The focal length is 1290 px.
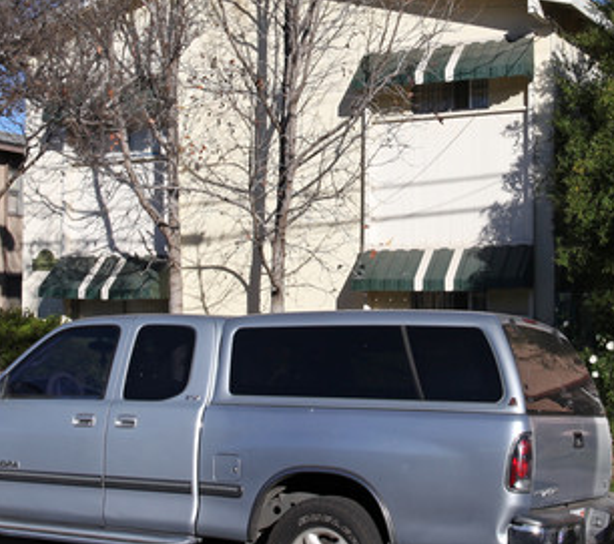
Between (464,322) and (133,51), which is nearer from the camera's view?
(464,322)

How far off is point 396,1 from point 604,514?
426 inches

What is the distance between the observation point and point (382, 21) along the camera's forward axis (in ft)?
58.6

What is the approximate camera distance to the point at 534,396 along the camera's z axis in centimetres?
778

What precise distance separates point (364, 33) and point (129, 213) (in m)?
4.60

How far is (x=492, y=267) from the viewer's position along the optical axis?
16.1 metres

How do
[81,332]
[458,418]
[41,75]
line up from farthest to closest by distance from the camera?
[41,75] → [81,332] → [458,418]

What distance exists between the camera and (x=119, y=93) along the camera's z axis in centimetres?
1654

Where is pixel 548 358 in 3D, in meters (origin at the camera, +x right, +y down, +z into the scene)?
(1.53, 0.54, 8.26)

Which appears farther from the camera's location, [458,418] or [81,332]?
[81,332]

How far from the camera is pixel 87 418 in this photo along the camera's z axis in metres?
8.89

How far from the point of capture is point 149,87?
55.3 ft

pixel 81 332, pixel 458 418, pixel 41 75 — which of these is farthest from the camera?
pixel 41 75

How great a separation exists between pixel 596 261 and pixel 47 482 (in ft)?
25.3

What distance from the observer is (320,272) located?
1806cm

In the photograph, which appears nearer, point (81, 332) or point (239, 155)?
point (81, 332)

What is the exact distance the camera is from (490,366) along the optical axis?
777cm

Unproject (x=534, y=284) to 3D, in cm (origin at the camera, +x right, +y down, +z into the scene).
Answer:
(287, 14, 1633)

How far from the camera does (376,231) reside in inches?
697

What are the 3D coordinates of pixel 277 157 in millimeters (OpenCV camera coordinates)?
(-386, -1518, 17056)

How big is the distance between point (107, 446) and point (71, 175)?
39.0 feet

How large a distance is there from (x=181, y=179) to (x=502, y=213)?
453cm

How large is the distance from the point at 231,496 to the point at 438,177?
9.61 meters
